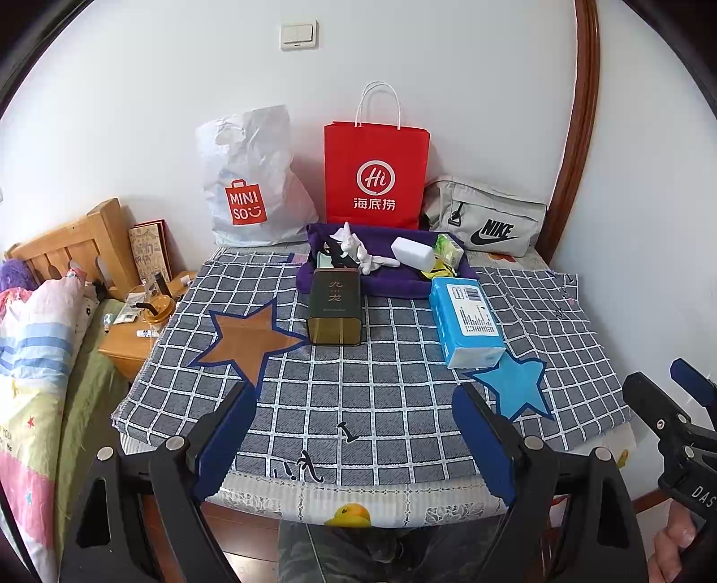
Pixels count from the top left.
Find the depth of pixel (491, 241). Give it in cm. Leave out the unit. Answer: 62.8
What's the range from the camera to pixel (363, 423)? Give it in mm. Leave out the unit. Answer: 335
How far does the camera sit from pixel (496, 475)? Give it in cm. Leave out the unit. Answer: 6.8
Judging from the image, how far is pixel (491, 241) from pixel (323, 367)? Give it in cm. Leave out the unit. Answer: 53.0
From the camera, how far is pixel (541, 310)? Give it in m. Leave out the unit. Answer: 0.508
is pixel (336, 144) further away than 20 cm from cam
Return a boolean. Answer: True
